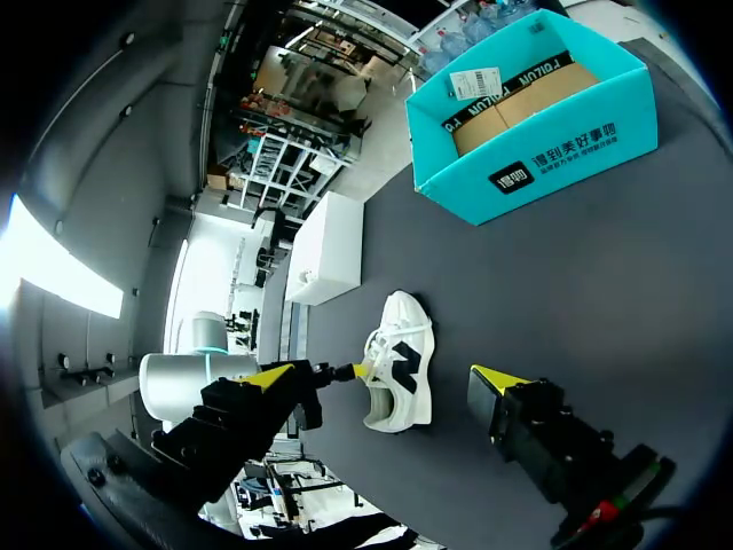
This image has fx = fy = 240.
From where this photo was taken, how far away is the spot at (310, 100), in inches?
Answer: About 141.8 in from the camera.
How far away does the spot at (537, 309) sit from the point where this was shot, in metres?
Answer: It's roughly 0.301 m from the lens.
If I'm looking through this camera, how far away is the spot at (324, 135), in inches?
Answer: I'd estimate 115.3 in.
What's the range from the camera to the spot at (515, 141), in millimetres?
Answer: That's 223 mm.
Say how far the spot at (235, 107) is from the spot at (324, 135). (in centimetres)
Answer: Approximately 140.4 cm.
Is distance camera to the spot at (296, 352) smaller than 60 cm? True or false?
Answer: false
